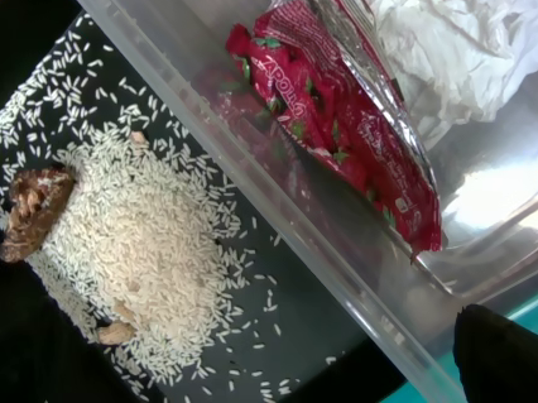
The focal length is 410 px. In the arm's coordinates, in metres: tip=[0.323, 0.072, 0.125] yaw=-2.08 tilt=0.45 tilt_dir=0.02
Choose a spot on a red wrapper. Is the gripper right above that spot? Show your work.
Red wrapper: at (308, 62)
Spot straight below the gripper: (315, 223)
Gap right in the image ≈ 0.000 m
Gap up in the image ≈ 0.077 m
Image right, in the arm's axes = (cos(yaw), sin(yaw)) = (cos(-2.08), sin(-2.08)) = (-0.487, -0.873)
Image up, in the arm's axes = (-sin(yaw), cos(yaw)) = (0.873, -0.487)
Move = gap right * image right + gap up * image up = 0.000 * (-0.487, -0.873) + 0.077 * (0.873, -0.487) = (0.067, -0.037) m
Target = tip + move = (0.323, 0.072) + (0.067, -0.037) = (0.390, 0.035) m
Distance to move = sqrt(0.067^2 + (-0.037)^2) = 0.077 m
Lined up (within 0.02 m)? 0.077 >= 0.02, so no
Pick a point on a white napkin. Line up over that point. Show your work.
White napkin: at (475, 13)
Spot straight below the gripper: (315, 223)
Gap right in the image ≈ 0.065 m
Gap up in the image ≈ 0.095 m
Image right, in the arm's axes = (cos(yaw), sin(yaw)) = (cos(-2.08), sin(-2.08)) = (-0.487, -0.873)
Image up, in the arm's axes = (-sin(yaw), cos(yaw)) = (0.873, -0.487)
Move = gap right * image right + gap up * image up = 0.065 * (-0.487, -0.873) + 0.095 * (0.873, -0.487) = (0.051, -0.103) m
Target = tip + move = (0.323, 0.072) + (0.051, -0.103) = (0.374, -0.031) m
Distance to move = sqrt(0.051^2 + (-0.103)^2) = 0.115 m
Lined up before moving (within 0.02 m)? 0.115 >= 0.02, so no
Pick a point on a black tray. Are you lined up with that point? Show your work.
Black tray: at (34, 13)
Spot straight below the gripper: (315, 223)
Gap right in the image ≈ -0.157 m
Gap up in the image ≈ 0.113 m
Image right, in the arm's axes = (cos(yaw), sin(yaw)) = (cos(-2.08), sin(-2.08)) = (-0.487, -0.873)
Image up, in the arm's axes = (-sin(yaw), cos(yaw)) = (0.873, -0.487)
Move = gap right * image right + gap up * image up = -0.157 * (-0.487, -0.873) + 0.113 * (0.873, -0.487) = (0.175, 0.082) m
Target = tip + move = (0.323, 0.072) + (0.175, 0.082) = (0.498, 0.154) m
Distance to move = sqrt(0.175^2 + 0.082^2) = 0.193 m
Lined up (within 0.02 m)? 0.193 >= 0.02, so no
